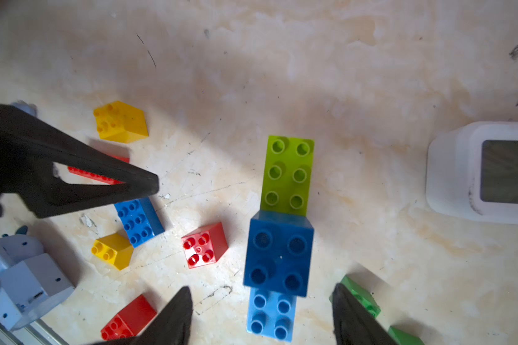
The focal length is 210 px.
- the blue brick seen at (x=281, y=234) horizontal side vs hand: Right.
- L/R of the small green plastic brick seen at (x=289, y=152) w.r.t. gripper: Right.
- the small green plastic brick seen at (x=289, y=152) forward offset from the gripper tips along the gripper's pointing direction: 2.8 inches.
